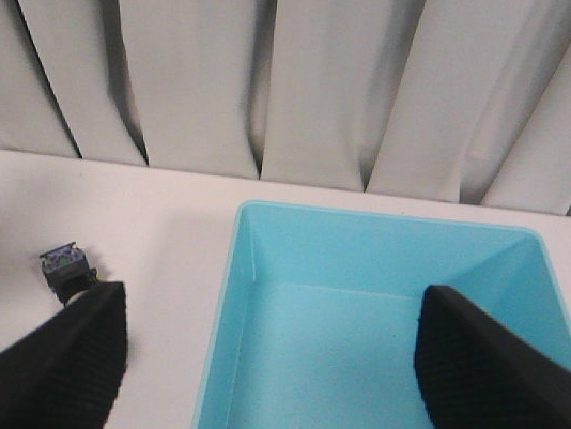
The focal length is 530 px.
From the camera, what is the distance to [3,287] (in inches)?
18.93

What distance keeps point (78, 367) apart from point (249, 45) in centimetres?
39.8

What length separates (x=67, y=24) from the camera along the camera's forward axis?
0.438 metres

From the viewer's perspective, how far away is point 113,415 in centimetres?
41.2

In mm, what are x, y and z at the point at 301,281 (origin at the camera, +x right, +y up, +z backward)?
(14, -63, -496)

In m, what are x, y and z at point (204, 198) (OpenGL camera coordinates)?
(-0.088, 0.017, -0.569)

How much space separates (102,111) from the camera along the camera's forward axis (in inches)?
20.55

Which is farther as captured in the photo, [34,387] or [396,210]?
[396,210]

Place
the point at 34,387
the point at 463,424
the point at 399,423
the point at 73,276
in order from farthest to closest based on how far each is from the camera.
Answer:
the point at 73,276
the point at 399,423
the point at 463,424
the point at 34,387

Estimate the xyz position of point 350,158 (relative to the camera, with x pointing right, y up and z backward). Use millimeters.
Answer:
(68, 58, -551)

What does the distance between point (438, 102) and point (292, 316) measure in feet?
0.753

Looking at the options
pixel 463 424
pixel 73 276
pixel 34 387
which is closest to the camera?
pixel 34 387

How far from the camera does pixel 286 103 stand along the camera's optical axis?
19.03 inches

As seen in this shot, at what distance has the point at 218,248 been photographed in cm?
52.6

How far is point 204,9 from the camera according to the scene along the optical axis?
41.3 cm

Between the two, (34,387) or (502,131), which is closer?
(34,387)

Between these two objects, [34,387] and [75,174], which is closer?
[34,387]

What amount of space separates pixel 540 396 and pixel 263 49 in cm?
42.6

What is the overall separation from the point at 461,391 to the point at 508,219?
1.702 ft

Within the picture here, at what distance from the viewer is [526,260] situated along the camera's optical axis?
429mm

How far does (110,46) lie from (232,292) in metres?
0.251

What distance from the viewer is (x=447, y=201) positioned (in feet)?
1.913
